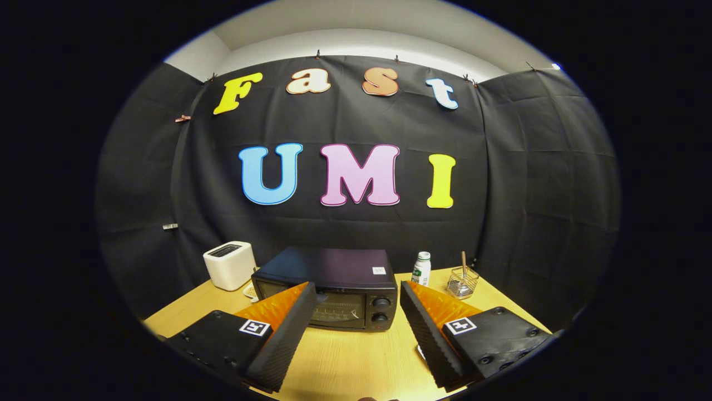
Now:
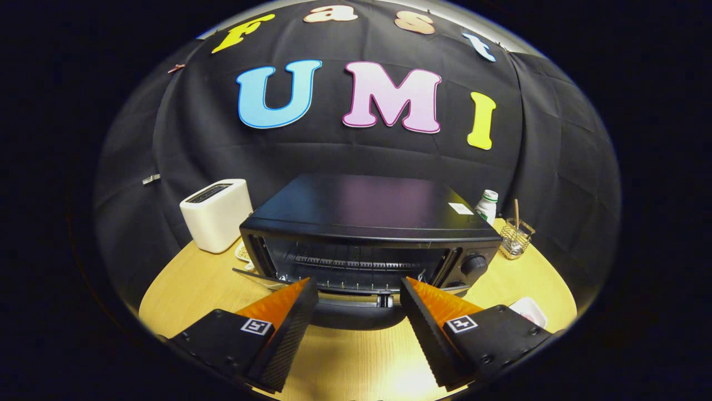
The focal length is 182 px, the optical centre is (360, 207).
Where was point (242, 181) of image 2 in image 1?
[248, 245]
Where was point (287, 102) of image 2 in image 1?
[279, 184]
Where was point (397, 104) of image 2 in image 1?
[362, 183]
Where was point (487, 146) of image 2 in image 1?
[448, 204]
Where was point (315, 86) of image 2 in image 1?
[298, 170]
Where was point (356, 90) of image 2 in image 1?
[330, 173]
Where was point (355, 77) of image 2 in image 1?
[328, 161]
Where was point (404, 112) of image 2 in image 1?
[368, 190]
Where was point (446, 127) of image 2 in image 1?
[406, 196]
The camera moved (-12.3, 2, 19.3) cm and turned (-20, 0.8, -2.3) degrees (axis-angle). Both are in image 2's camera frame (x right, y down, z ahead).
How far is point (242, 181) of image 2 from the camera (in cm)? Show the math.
Same point in image 1: (248, 245)
Lens distortion: too large to triangulate
Estimated depth ≈ 43.8 cm
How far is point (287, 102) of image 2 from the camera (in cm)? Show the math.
Same point in image 1: (279, 184)
Lens distortion: too large to triangulate
Estimated depth ≈ 48.9 cm
